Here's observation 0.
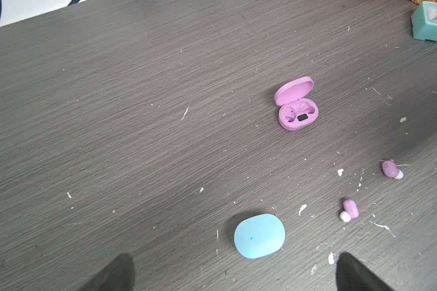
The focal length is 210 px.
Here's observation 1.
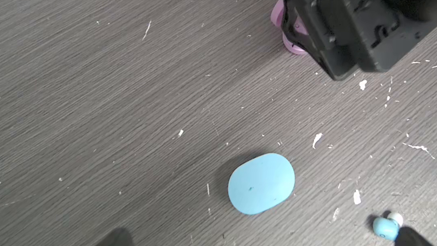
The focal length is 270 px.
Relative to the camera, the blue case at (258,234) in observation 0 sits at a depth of 9.2 in.
